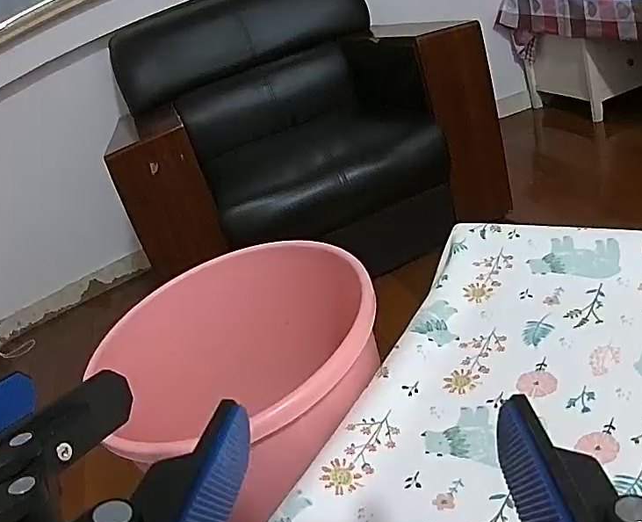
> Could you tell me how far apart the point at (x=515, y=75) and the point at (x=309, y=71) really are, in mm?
About 1047 mm.
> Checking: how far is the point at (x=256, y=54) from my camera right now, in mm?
About 1532 mm.
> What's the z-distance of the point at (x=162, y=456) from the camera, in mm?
About 273 mm.
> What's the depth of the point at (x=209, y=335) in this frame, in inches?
About 18.6 in.
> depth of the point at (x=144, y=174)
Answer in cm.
About 106.0 cm.
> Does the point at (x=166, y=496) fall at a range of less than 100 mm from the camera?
Yes.
